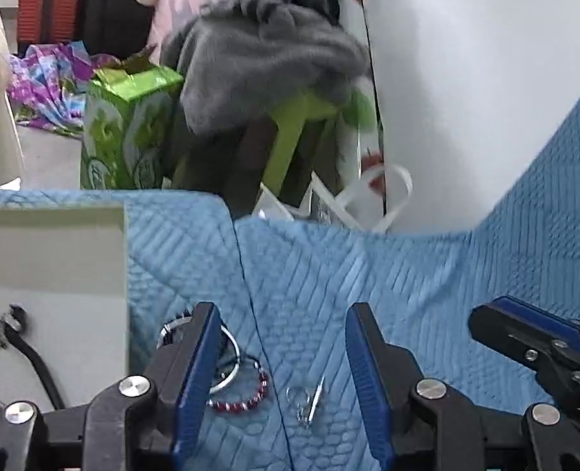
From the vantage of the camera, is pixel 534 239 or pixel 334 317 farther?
pixel 534 239

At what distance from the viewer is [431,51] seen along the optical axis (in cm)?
71.1

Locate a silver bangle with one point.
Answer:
[229, 349]

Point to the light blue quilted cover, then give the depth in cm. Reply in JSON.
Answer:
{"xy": [416, 277], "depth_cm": 46.5}

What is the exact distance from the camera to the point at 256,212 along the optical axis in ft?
2.263

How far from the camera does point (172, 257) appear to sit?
35.4cm

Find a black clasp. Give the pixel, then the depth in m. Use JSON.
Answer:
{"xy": [11, 327], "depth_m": 0.239}

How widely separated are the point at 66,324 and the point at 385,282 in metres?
0.327

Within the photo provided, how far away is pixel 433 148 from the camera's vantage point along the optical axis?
730 mm

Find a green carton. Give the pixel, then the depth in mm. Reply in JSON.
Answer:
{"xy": [122, 130], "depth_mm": 667}

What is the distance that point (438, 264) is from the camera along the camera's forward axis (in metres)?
0.502

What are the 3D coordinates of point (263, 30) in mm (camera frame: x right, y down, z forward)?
(-45, -354, 620)

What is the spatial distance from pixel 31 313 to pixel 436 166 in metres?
0.705

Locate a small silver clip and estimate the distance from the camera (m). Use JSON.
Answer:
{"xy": [307, 399], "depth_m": 0.299}

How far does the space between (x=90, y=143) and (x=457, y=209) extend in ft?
2.381

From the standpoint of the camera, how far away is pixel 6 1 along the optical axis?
4.537 feet

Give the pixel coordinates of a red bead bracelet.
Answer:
[241,394]

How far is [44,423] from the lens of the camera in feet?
0.216

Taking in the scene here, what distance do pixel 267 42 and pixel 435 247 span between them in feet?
1.406

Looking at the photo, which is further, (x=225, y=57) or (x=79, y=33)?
(x=79, y=33)

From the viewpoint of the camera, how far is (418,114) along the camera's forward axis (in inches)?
30.06

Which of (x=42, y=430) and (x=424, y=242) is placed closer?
(x=42, y=430)

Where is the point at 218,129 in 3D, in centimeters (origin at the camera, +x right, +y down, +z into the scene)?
(-12.6, -18.8, 67.8)
